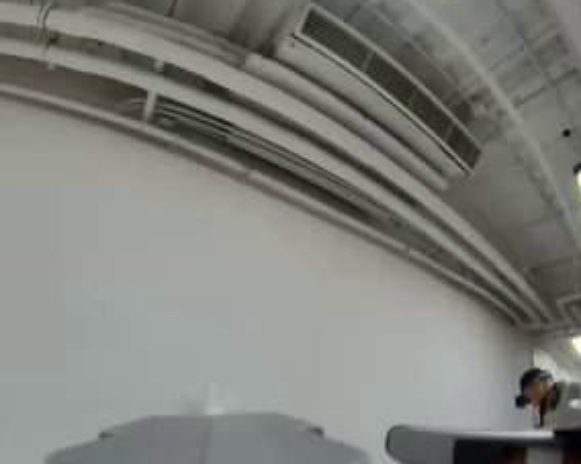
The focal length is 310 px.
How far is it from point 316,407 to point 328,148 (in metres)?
1.367

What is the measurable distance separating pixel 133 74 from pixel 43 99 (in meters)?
0.504

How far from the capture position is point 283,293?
5.241 ft

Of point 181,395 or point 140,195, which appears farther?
point 140,195

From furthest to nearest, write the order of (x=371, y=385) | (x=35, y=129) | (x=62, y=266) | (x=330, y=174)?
(x=330, y=174) → (x=371, y=385) → (x=35, y=129) → (x=62, y=266)

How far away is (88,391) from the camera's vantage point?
2.821ft

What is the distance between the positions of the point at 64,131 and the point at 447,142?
6.568 feet

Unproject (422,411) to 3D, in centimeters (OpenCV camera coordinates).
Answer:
(97.2, 116.2, 190.0)

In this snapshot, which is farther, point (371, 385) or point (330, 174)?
point (330, 174)

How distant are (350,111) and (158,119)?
966 millimetres

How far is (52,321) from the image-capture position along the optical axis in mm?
892

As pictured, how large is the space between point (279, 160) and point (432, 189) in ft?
3.199

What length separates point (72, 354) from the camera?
88.5 cm

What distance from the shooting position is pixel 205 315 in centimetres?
128.5

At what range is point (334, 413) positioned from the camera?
4.801ft

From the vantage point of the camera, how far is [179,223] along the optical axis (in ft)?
4.667

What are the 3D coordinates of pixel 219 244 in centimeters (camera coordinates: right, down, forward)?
(-34.1, 5.4, 150.2)

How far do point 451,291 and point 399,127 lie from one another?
1.719m

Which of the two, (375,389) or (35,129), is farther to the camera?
(375,389)

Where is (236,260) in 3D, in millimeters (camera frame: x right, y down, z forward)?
(-263, 137, 1515)

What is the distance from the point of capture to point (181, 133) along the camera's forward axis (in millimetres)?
1607

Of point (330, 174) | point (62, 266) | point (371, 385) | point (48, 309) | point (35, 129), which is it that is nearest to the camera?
point (48, 309)

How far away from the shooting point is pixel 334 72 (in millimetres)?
1464
